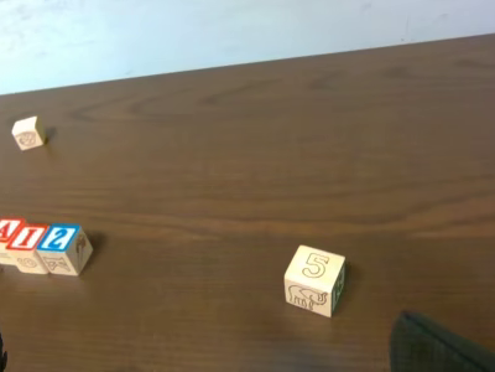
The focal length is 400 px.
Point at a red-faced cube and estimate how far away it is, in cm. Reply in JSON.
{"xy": [21, 248], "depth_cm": 32.7}
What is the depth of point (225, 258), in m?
0.31
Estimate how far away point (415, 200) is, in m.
0.32
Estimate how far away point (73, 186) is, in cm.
43.5
